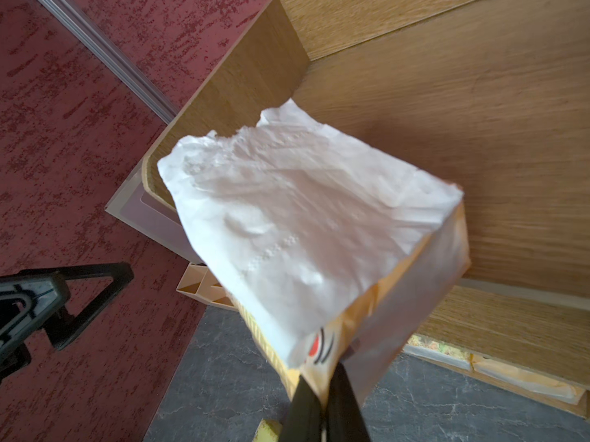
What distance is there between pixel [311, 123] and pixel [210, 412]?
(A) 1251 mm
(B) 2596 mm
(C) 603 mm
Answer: (C)
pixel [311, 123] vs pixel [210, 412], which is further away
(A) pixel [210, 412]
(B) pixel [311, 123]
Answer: (A)
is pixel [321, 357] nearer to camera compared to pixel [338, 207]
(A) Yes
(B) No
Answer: (A)
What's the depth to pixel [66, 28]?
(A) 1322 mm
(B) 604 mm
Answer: (B)
